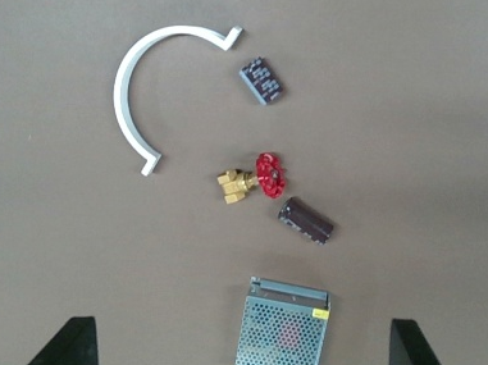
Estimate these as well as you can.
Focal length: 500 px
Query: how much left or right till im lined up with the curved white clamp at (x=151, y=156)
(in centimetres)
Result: 13.1 cm to the left
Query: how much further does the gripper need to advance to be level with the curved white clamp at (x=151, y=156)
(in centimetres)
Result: 41.0 cm
